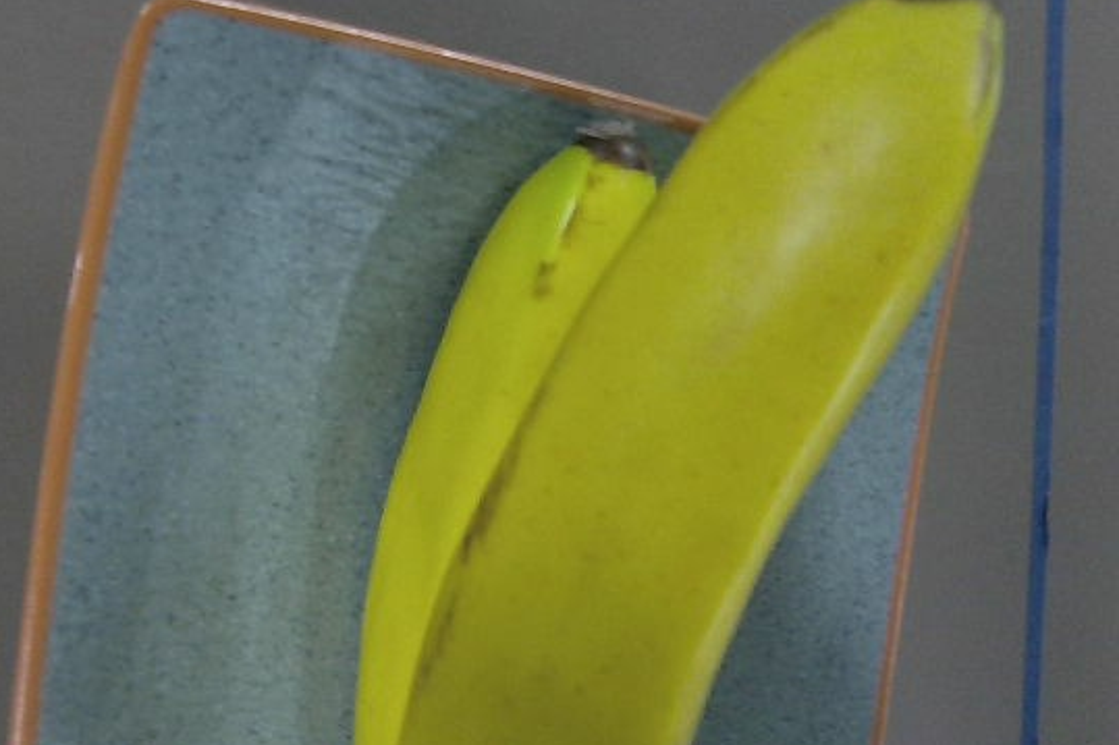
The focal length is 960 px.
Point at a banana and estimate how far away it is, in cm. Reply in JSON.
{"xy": [715, 366], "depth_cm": 11.4}
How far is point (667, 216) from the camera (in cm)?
12.3
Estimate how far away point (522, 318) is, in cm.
15.2
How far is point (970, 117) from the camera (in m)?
0.121
